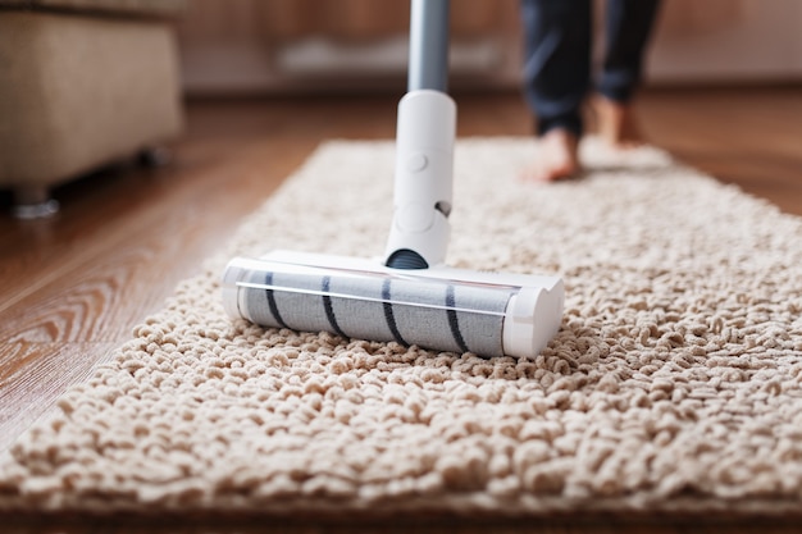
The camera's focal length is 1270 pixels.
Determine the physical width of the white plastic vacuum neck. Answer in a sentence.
The white plastic vacuum neck is approximately 4 centimetres in width.
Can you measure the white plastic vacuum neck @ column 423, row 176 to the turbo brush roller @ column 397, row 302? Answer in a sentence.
From the white plastic vacuum neck @ column 423, row 176 to the turbo brush roller @ column 397, row 302 it is 11 centimetres.
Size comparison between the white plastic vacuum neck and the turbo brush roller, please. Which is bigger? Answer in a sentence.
Looking at the white plastic vacuum neck and the turbo brush roller, the one that is larger in reality is the turbo brush roller.
